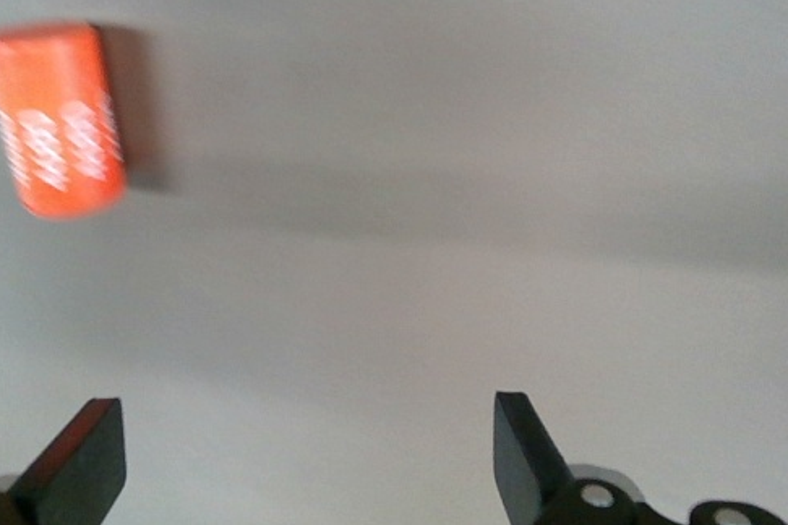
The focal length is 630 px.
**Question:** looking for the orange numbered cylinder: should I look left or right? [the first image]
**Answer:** left

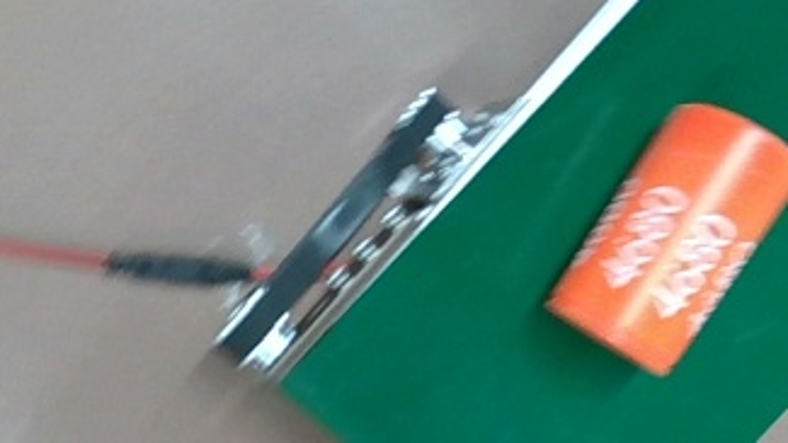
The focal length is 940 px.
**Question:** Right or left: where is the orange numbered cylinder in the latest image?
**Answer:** right

